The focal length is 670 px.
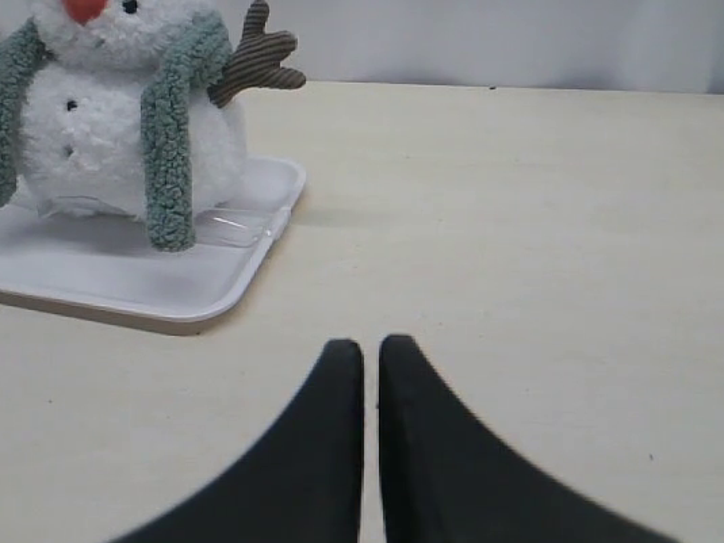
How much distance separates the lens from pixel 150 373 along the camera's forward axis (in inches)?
14.35

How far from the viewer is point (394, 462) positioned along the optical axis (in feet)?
0.314

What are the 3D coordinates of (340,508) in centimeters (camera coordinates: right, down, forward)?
(-0.2, 2.3, 6.6)

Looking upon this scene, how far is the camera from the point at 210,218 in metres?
0.479

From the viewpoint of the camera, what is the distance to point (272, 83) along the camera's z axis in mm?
416

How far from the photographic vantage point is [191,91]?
0.398 metres

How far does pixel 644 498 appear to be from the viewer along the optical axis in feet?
1.054

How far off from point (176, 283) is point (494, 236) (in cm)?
22.4

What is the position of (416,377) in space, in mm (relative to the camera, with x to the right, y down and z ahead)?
(8, 16, 100)

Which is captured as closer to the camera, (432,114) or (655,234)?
(655,234)

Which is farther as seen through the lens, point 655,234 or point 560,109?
point 560,109

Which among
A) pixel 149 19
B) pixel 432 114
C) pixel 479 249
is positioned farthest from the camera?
pixel 432 114

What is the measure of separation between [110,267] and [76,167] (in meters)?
0.073

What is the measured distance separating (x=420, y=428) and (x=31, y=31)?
41.9 cm

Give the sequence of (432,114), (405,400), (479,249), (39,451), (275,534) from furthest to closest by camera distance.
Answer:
(432,114)
(479,249)
(39,451)
(405,400)
(275,534)

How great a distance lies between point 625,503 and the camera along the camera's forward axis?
319 millimetres

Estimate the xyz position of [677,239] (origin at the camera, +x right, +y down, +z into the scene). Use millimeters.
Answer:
(227, -24, 489)

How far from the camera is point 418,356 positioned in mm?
110

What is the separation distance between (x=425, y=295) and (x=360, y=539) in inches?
6.62

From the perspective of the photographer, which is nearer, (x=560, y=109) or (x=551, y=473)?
(x=551, y=473)

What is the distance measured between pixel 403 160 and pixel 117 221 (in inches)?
9.39

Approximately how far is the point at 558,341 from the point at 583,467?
0.280 ft

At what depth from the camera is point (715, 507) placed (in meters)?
0.319
